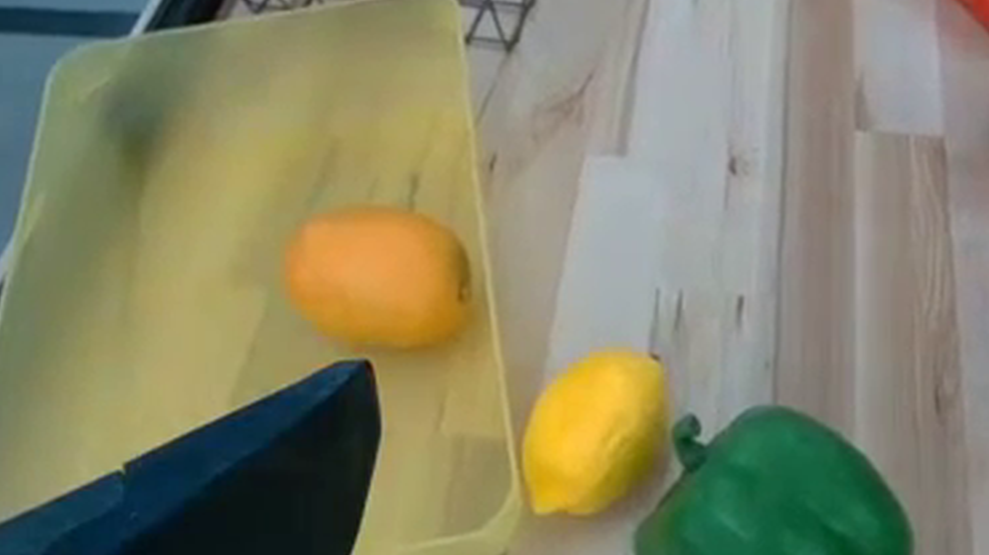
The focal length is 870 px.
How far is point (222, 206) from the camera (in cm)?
42.3
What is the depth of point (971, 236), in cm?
39.5
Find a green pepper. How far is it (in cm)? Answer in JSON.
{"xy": [774, 540], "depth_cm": 26.3}
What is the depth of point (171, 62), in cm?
40.4
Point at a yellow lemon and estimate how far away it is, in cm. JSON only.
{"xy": [595, 422], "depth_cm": 31.2}
